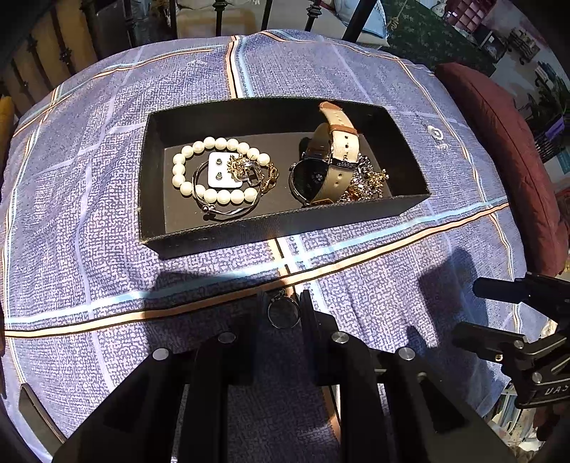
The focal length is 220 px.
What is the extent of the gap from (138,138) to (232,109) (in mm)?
93

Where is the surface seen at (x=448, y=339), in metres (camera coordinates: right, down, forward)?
(0.149, 0.091, 0.142)

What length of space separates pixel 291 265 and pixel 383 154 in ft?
0.454

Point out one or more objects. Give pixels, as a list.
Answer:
- thin silver ring [283,312]

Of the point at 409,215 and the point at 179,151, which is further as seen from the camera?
the point at 409,215

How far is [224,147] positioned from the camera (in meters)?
0.158

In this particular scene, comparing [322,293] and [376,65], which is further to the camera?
[376,65]

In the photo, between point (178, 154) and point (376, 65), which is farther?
point (376, 65)

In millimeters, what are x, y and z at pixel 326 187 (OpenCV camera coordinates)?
(26, -32, 131)

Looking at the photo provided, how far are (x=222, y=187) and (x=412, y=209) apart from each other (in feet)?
0.554

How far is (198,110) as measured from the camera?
0.127m

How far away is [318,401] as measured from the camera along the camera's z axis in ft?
0.382

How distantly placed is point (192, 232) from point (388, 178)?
6.84 inches

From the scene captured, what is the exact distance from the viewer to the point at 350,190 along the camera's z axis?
0.550ft

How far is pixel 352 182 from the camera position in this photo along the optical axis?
170mm

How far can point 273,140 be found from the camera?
173mm

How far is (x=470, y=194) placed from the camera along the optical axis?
0.209 metres

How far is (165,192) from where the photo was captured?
0.464 ft
